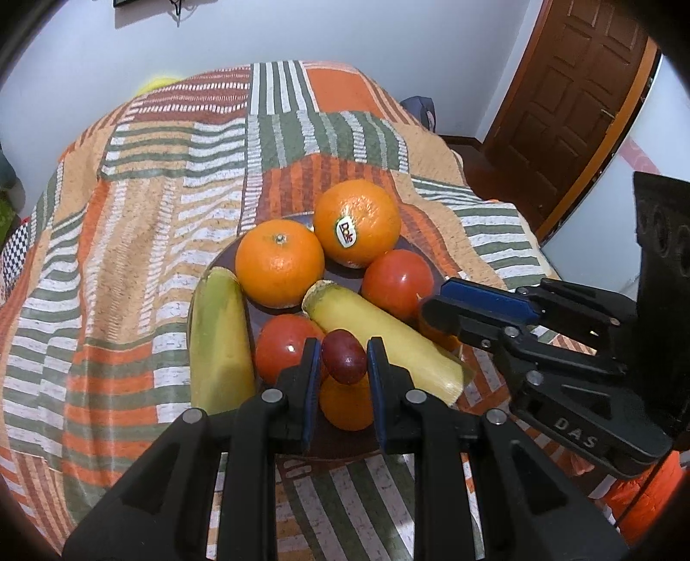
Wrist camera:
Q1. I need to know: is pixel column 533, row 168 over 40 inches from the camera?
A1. Yes

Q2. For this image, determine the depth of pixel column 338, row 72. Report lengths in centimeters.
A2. It's roughly 40.9 centimeters from the lens.

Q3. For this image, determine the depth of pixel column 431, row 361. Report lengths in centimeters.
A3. The depth is 13.1 centimeters.

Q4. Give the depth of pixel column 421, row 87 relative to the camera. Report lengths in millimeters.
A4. 1204 millimeters or so.

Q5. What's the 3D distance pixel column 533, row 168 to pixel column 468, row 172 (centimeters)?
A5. Around 53.8 centimeters, point to point.

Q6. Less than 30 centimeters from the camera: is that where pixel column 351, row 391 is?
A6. Yes

